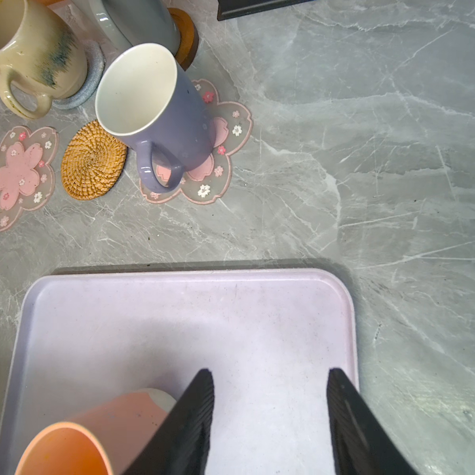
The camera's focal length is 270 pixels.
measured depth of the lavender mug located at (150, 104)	28.8cm
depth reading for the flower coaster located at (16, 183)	38.6cm
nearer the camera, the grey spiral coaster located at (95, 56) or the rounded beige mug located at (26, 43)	the rounded beige mug
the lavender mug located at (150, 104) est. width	8.0cm
